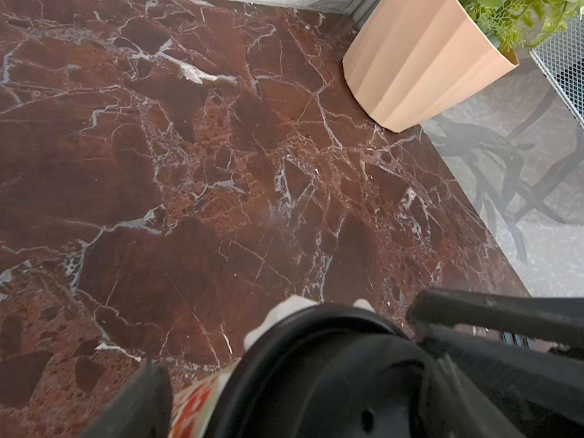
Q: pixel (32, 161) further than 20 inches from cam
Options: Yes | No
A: No
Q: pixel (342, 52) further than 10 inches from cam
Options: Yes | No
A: Yes
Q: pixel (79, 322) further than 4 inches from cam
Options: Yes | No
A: Yes
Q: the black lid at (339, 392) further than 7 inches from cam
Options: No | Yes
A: No
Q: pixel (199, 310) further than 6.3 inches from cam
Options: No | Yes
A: Yes
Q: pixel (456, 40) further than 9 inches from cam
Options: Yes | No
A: Yes
